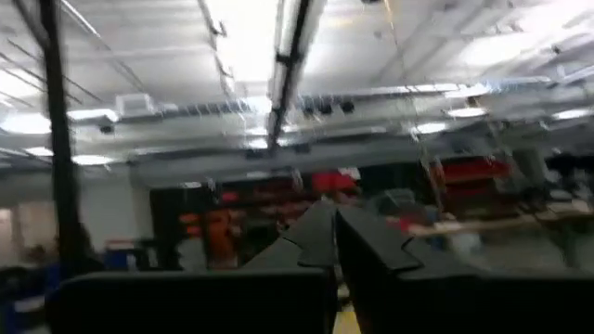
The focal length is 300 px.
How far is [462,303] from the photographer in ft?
0.141

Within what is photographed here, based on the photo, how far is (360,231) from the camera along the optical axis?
8.3cm

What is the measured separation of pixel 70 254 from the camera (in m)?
0.629

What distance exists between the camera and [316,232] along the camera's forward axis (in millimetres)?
79

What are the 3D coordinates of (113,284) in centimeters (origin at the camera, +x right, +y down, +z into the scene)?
(-2.2, 1.4, 3.8)

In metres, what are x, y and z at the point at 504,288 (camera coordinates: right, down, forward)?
(0.025, 0.015, 0.037)

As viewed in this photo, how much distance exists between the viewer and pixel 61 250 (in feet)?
2.051

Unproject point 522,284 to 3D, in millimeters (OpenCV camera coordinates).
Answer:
(27, 14, 37)

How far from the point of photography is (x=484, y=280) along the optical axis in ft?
0.126

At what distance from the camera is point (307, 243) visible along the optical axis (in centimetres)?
7.3

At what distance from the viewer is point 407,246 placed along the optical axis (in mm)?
71

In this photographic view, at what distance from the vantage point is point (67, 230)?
0.635 m
